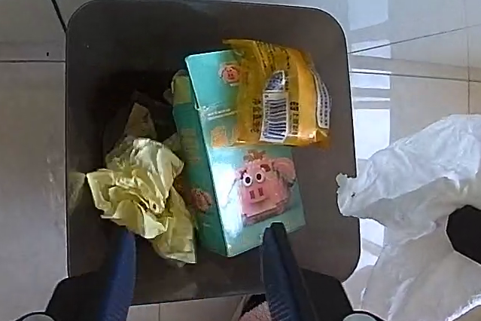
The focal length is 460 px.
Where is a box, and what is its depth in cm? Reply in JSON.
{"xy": [240, 189], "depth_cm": 32.9}
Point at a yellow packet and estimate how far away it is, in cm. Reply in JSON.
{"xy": [282, 104], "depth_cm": 32.1}
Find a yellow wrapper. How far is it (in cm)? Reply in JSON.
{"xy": [132, 189], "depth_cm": 34.1}
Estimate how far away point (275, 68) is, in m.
0.329
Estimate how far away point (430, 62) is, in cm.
75.3
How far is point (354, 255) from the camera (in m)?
0.298
